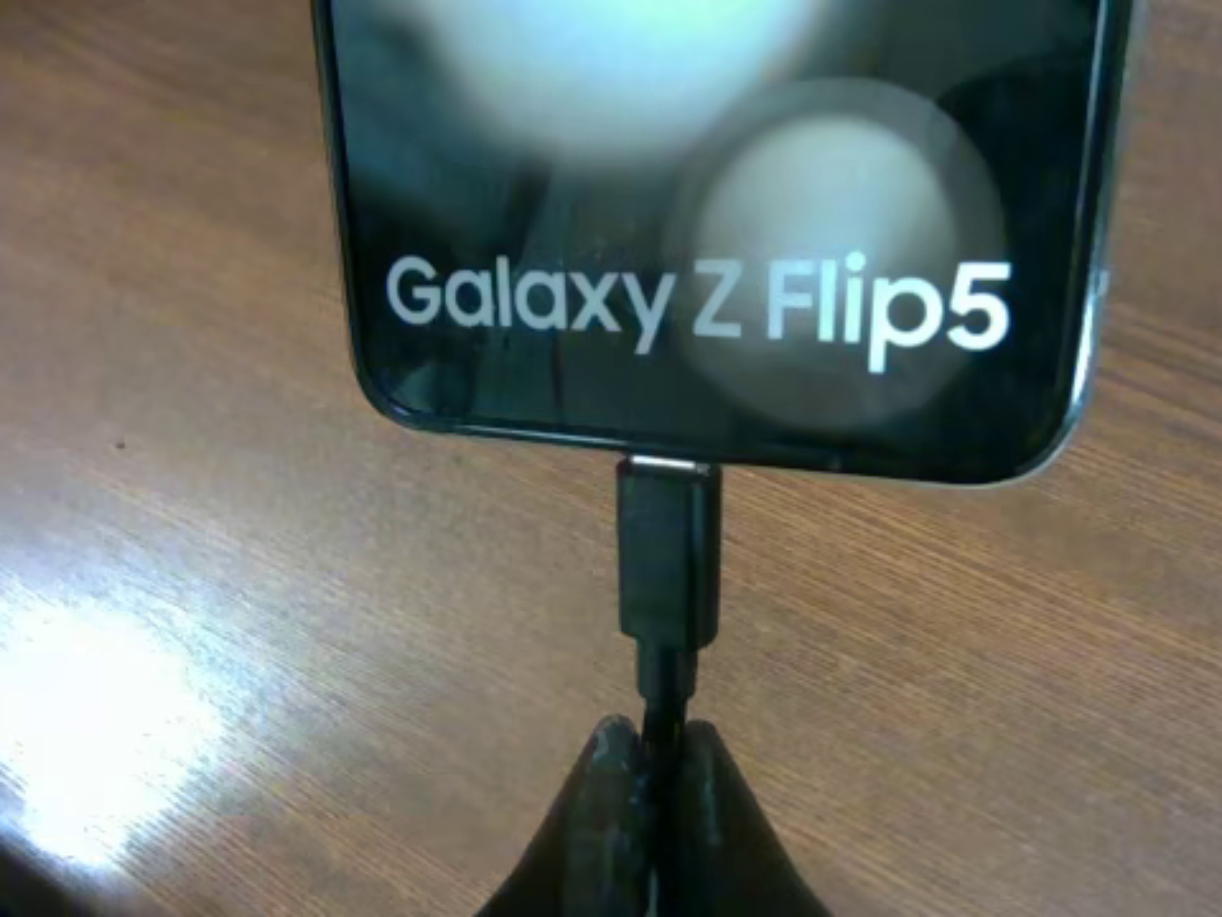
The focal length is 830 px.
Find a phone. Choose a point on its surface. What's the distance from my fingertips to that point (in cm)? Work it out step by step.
Where the fingertips would meet: at (665, 760), depth ≈ 9.5 cm
Phone: at (721, 220), depth ≈ 7.0 cm
Forward = object depth - fingertip depth = 7.0 - 9.5 = -2.5 cm
Right of the fingertips ≈ 0.5 cm
Down from the fingertips ≈ -5.5 cm
Total distance = √(forward² + right² + down²) = √((-2.5)² + 0.5² + (-5.5)²) = 6.1 cm
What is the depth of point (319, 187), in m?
0.371
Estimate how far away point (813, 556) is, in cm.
28.3
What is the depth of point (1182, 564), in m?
0.260
